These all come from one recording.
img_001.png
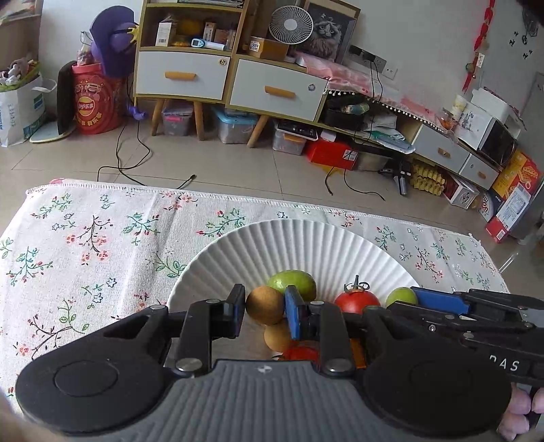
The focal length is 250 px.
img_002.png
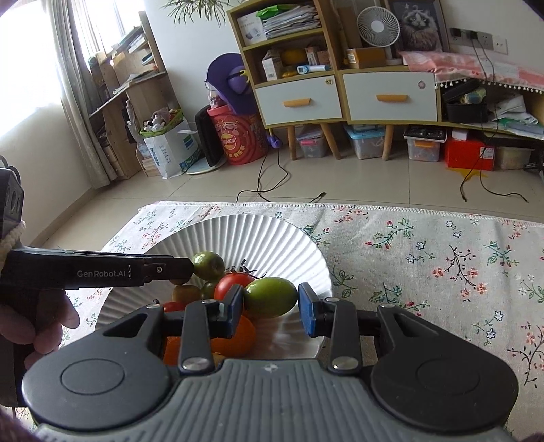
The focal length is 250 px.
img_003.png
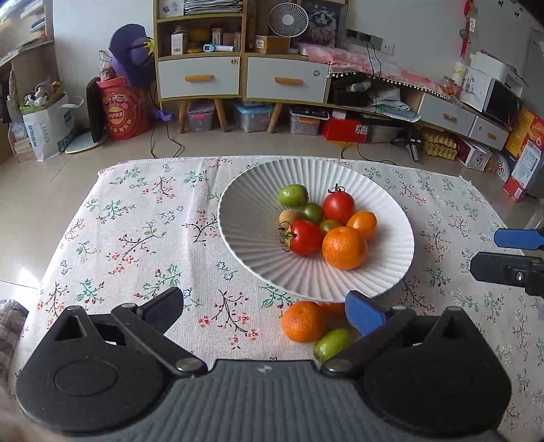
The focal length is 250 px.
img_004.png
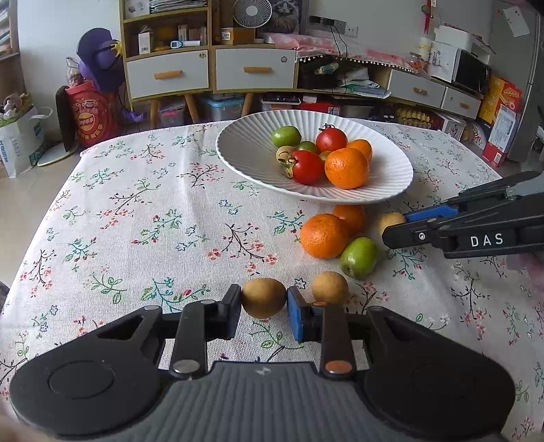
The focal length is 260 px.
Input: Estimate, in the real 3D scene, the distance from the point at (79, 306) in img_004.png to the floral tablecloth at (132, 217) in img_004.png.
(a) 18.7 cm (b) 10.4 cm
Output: b
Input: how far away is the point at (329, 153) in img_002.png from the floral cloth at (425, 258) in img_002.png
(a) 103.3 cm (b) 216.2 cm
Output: a
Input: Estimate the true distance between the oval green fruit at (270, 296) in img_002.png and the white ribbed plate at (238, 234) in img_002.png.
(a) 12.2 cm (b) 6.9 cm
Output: a
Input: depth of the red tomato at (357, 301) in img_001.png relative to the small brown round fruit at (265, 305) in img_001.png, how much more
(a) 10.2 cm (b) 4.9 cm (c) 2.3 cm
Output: c
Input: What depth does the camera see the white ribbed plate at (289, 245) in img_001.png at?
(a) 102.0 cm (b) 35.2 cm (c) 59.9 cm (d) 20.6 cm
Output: d
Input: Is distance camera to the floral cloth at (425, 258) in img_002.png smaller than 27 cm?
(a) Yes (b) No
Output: a
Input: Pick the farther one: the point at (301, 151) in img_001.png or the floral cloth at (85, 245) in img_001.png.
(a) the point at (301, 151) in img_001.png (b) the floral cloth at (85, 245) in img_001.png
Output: a
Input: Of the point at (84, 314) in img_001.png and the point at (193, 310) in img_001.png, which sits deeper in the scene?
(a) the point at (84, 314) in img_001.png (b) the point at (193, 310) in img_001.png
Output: a
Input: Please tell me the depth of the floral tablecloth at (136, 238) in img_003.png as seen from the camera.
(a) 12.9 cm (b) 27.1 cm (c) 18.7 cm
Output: b
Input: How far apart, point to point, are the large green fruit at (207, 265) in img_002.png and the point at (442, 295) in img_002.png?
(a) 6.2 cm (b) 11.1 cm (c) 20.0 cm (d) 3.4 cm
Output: c
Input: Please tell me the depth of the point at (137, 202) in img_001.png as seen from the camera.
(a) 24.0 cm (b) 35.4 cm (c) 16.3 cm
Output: a
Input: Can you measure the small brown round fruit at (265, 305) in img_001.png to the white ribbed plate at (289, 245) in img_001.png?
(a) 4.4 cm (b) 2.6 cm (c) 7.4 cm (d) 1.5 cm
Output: c
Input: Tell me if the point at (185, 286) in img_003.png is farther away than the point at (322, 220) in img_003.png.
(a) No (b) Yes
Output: a
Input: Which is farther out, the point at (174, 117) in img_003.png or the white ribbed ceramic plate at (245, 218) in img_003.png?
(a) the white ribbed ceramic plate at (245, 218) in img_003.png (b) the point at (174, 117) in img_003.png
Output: b
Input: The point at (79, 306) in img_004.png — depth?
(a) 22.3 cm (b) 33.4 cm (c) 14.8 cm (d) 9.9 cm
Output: c
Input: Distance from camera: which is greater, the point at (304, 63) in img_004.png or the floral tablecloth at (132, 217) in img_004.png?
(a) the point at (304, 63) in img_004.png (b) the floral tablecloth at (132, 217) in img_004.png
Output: a
